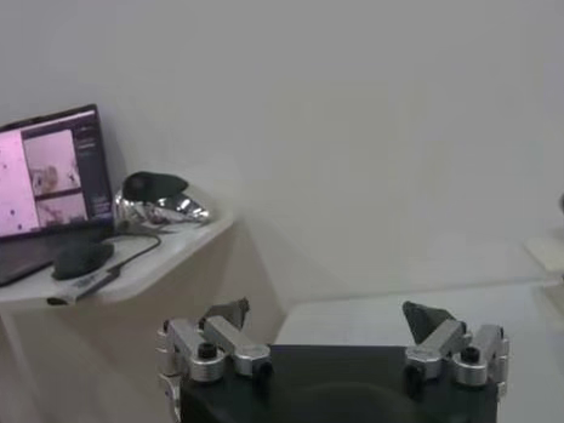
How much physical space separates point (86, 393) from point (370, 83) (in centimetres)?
97.9

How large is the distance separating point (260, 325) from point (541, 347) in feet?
1.711

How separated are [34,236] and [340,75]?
0.707 meters

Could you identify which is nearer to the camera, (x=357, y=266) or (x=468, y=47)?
(x=468, y=47)

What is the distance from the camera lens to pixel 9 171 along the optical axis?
0.875m

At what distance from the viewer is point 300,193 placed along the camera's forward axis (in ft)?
2.490

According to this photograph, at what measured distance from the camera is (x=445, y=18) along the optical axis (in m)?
0.626

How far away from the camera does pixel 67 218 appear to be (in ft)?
2.761

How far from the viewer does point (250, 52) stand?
28.57 inches

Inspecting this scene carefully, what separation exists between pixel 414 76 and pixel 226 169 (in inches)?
15.14

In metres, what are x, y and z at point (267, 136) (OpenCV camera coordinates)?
(-0.026, -0.140, 0.752)

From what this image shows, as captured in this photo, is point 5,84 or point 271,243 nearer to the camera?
point 271,243

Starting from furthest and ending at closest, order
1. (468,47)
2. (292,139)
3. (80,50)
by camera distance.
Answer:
(80,50) → (292,139) → (468,47)

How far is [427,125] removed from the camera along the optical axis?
67.0 centimetres

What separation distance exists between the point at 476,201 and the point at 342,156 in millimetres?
249

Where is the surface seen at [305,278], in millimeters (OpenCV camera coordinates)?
(47, 133, 796)

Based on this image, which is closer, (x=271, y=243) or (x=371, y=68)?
(x=371, y=68)

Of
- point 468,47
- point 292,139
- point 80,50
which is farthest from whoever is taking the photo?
point 80,50

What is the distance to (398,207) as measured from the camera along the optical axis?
71.5 centimetres

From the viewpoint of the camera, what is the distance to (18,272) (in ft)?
2.036

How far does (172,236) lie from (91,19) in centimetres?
46.7

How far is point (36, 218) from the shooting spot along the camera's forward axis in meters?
0.865

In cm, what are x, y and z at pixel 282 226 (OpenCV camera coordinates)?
(0.2, 2.8, 78.3)
